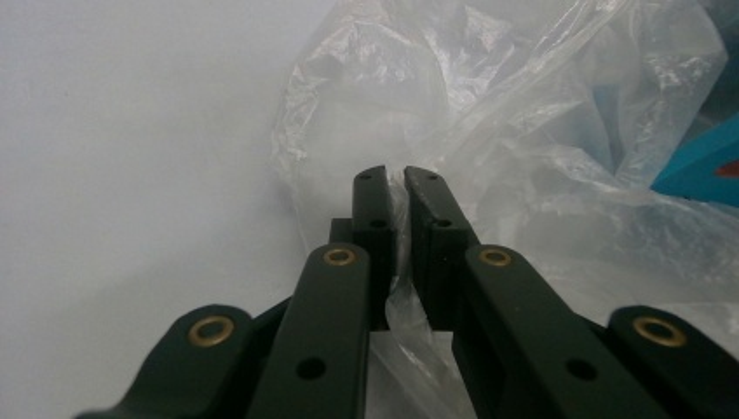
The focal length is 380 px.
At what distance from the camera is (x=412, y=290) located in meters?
0.089

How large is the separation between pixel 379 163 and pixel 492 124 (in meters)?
0.045

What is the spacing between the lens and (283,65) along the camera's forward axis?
137mm

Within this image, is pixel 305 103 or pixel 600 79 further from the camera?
pixel 600 79

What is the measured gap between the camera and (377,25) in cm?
12.6

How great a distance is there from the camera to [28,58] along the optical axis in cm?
12.0

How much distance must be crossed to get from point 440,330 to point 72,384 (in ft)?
0.284

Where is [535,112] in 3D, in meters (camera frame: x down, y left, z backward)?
(-0.035, -0.060, -0.135)

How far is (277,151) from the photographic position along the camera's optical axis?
109 millimetres

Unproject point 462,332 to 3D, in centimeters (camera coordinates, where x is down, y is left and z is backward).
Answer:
(2.5, -1.9, -7.6)

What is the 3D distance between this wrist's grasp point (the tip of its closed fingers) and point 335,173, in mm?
16

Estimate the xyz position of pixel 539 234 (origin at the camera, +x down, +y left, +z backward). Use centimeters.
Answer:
(0.8, -5.4, -12.0)

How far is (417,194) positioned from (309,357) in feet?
0.166

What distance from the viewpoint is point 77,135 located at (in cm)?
11.2

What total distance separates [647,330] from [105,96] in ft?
0.496

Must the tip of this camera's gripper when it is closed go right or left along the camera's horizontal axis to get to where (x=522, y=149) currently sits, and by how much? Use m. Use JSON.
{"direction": "right", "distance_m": 0.047}

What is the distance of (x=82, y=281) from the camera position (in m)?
0.097

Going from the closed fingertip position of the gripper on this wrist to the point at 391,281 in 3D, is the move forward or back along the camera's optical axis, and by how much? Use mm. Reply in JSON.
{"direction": "back", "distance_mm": 22}

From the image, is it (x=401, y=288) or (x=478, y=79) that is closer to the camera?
(x=401, y=288)

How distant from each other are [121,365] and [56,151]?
0.066m

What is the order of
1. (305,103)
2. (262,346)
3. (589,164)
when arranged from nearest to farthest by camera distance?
(262,346), (305,103), (589,164)

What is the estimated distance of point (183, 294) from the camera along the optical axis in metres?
0.099

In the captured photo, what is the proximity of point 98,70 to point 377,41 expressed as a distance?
0.091 m

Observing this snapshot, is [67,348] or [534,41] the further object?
[534,41]

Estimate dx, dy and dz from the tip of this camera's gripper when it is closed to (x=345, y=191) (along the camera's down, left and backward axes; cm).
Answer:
(-0.1, 1.1, -0.1)

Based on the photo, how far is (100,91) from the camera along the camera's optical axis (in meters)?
0.119

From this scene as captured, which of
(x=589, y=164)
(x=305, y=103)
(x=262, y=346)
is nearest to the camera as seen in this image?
(x=262, y=346)
